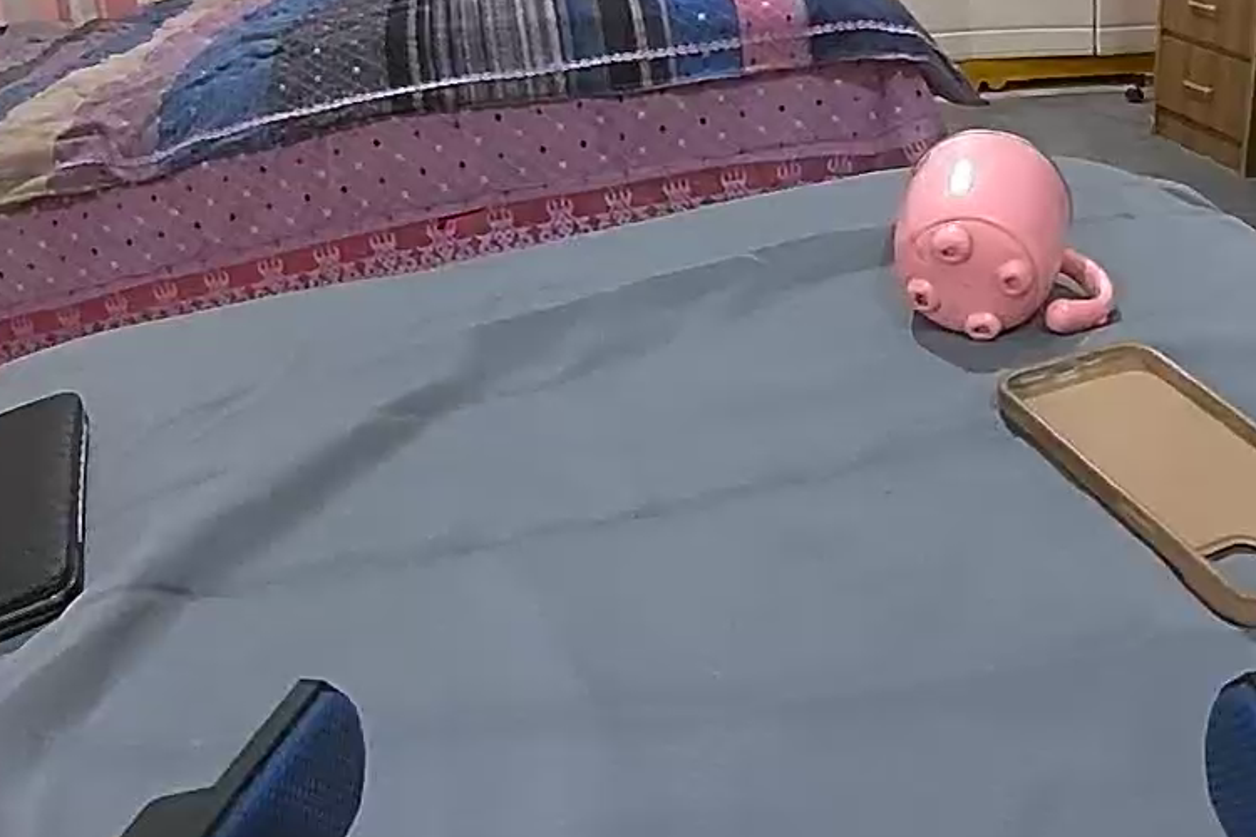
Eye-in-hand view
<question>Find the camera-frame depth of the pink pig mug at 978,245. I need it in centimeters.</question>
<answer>41.5 centimeters</answer>
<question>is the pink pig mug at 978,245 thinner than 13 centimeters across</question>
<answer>yep</answer>
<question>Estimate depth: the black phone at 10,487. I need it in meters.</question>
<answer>0.338 meters</answer>
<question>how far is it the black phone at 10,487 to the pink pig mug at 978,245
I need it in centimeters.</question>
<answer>41.5 centimeters</answer>
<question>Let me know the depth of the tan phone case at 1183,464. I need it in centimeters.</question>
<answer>34.4 centimeters</answer>
